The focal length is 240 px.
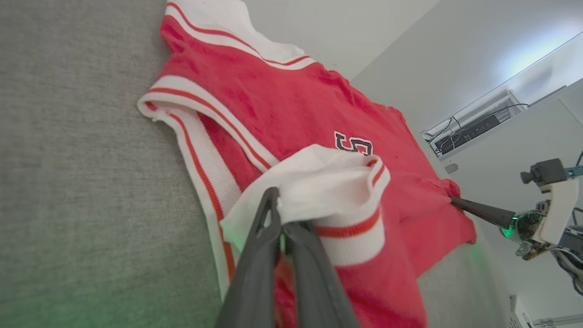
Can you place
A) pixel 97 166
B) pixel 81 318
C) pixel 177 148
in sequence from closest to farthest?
1. pixel 81 318
2. pixel 97 166
3. pixel 177 148

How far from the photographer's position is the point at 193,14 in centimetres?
18.2

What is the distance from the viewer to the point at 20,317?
7.0cm

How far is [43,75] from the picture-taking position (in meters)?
0.115

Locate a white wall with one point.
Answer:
(461, 45)

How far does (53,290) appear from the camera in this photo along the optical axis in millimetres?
78

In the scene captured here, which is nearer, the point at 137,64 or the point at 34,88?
the point at 34,88

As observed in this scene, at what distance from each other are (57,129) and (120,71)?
59 millimetres

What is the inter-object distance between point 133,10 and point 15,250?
19.9 centimetres

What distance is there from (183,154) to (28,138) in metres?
0.066

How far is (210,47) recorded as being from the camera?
0.181 meters

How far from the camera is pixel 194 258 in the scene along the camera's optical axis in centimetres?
11.3

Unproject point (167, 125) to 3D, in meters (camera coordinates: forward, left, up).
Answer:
(0.148, 0.077, 0.024)

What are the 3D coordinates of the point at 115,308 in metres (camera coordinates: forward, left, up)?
(0.086, 0.064, -0.053)

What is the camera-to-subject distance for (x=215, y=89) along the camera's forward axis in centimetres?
16.8

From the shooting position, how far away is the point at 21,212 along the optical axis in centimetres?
8.3

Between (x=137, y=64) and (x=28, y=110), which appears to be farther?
(x=137, y=64)
